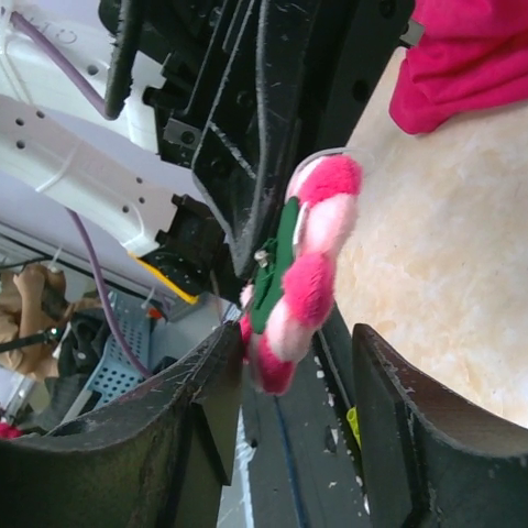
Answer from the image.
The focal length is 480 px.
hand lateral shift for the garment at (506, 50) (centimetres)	right: 15
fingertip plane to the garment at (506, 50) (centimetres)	26
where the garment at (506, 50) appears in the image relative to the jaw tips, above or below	above
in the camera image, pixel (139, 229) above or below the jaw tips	above
